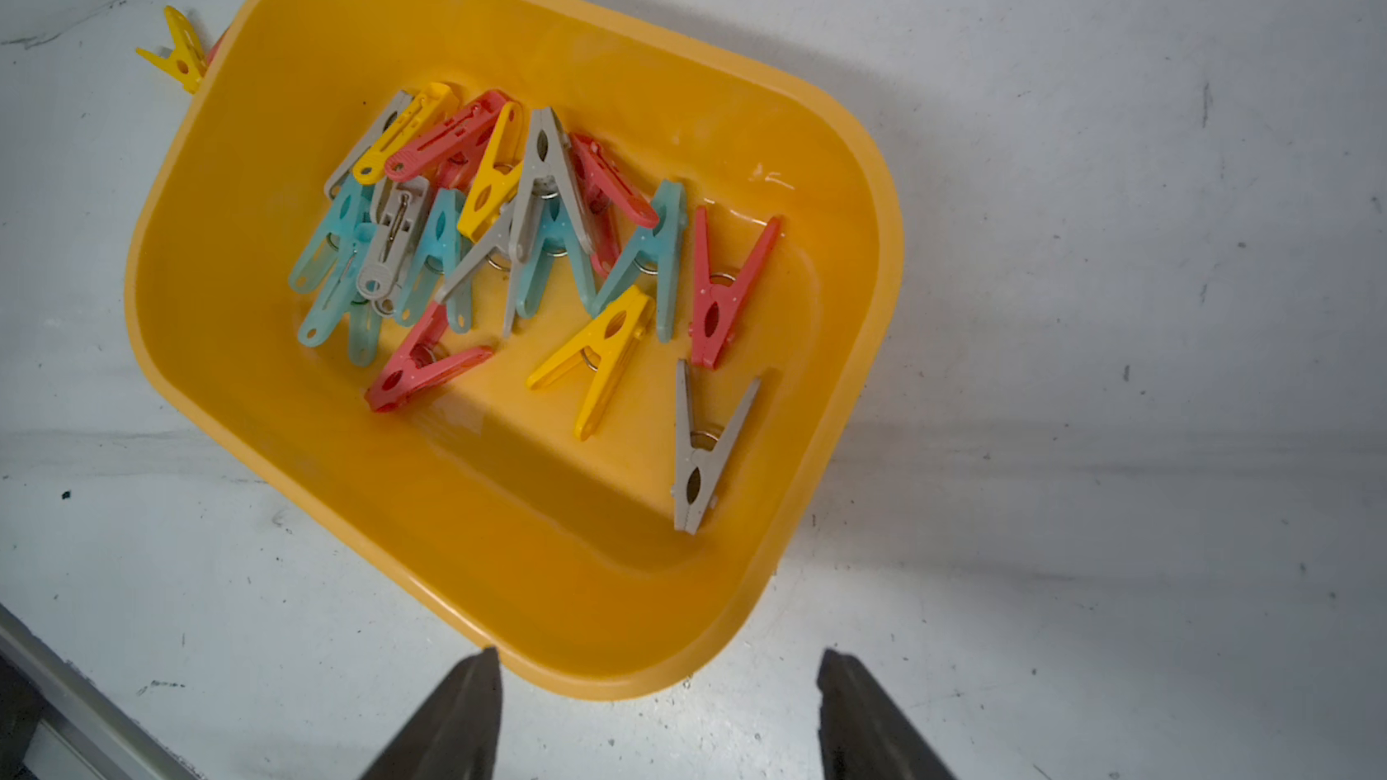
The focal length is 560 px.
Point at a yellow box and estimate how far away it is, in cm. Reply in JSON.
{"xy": [516, 522], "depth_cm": 21.1}
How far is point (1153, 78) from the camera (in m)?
0.185
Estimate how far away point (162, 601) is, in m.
0.261
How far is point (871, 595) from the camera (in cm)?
18.7
